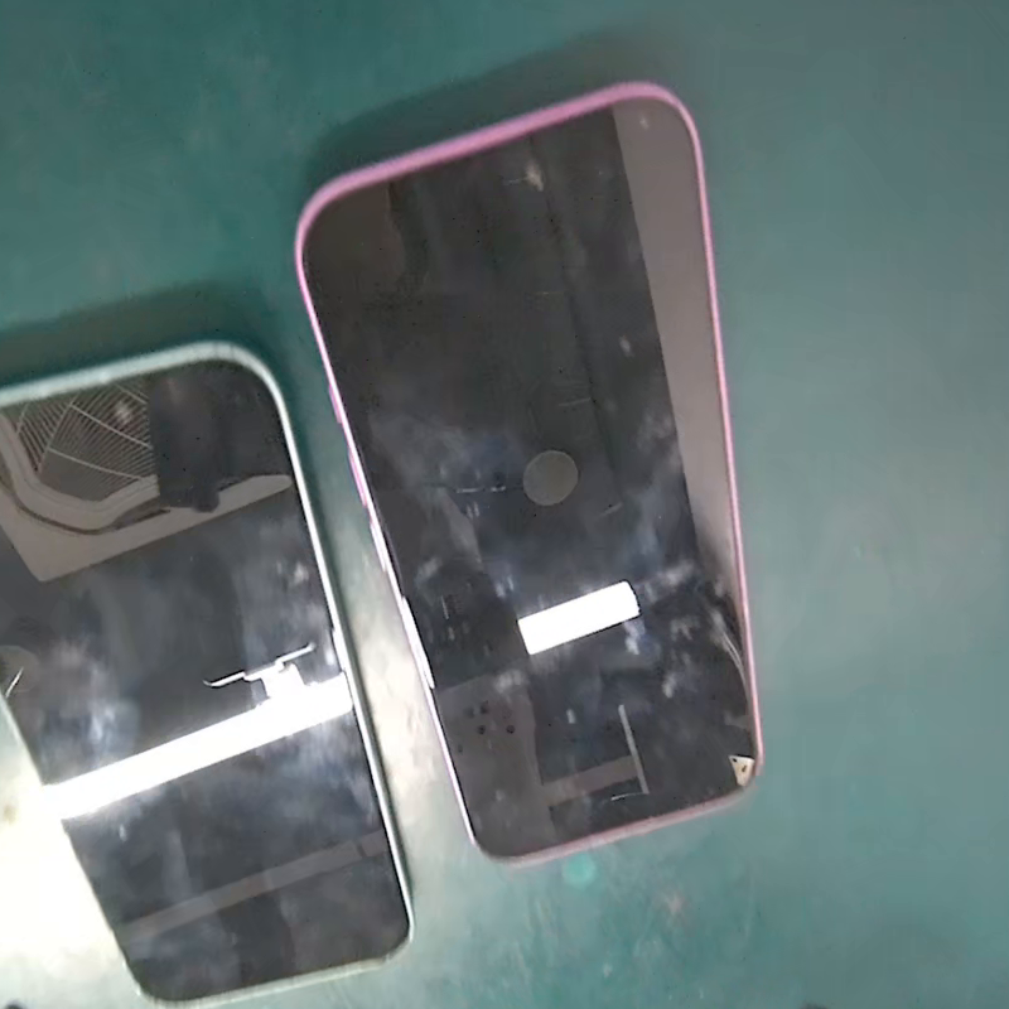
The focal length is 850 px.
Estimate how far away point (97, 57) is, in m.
0.139
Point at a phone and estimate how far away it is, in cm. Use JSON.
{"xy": [105, 496], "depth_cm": 16.1}
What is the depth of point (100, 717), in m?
0.181
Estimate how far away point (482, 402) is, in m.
0.160
